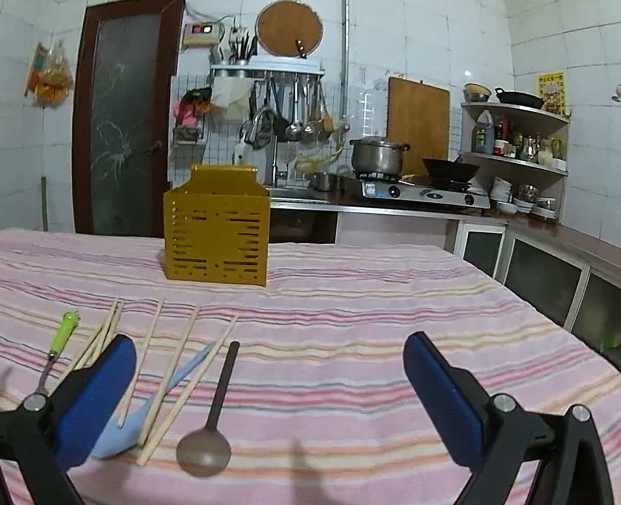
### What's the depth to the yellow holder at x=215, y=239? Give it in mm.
442 mm

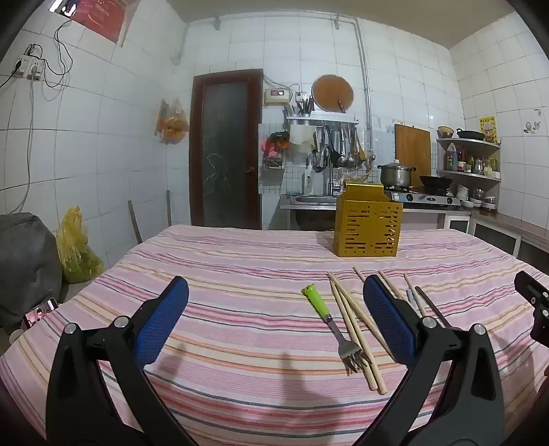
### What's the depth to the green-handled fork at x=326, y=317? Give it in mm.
247 mm

